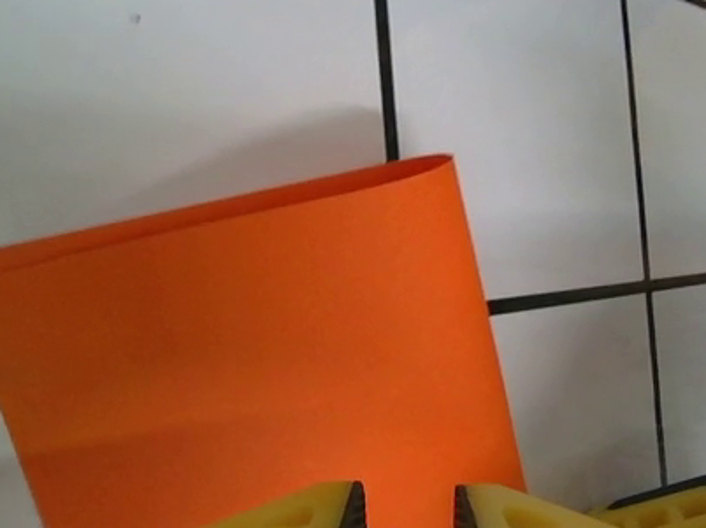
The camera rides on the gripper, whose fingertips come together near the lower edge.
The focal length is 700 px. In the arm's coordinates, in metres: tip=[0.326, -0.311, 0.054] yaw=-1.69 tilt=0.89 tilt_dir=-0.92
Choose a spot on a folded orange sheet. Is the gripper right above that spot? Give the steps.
Folded orange sheet: pixel (248, 346)
Going straight down, the gripper lands at: (252, 470)
Error right in the picture: about -0.003 m
Error up in the picture: about 0.023 m
Picture right, in the arm's axes = (cos(yaw), sin(yaw)) = (cos(-1.69), sin(-1.69)) = (-0.119, -0.993)
Picture up, in the arm's axes = (-sin(yaw), cos(yaw)) = (0.993, -0.119)
Move = error right * picture right + error up * picture up = -0.003 * (-0.119, -0.993) + 0.023 * (0.993, -0.119) = (0.023, 0.000) m
Target = tip + move = (0.326, -0.311) + (0.023, 0.000) = (0.349, -0.311) m
Distance to move = sqrt(0.023^2 + 0.000^2) = 0.023 m
Lined up (within 0.02 m)? 0.023 >= 0.02, so no
